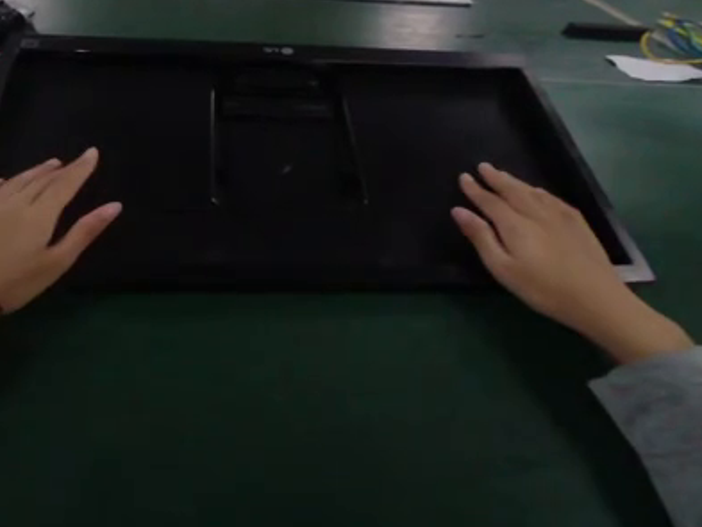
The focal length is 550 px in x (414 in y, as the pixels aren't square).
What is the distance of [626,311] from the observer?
0.361 m

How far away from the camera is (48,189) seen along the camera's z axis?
0.324 meters

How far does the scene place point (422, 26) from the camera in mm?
803

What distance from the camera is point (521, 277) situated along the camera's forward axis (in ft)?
1.234

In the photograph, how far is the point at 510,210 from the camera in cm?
40.8
